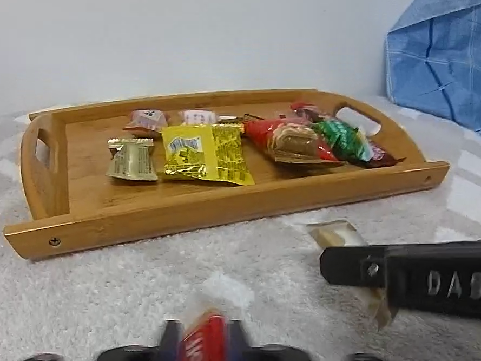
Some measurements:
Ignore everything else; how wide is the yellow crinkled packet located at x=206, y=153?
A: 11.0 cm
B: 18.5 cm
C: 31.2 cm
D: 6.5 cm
D: 6.5 cm
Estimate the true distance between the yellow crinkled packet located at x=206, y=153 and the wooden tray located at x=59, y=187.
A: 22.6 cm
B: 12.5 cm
B: 12.5 cm
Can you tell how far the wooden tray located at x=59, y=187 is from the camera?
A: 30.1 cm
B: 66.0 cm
A: 30.1 cm
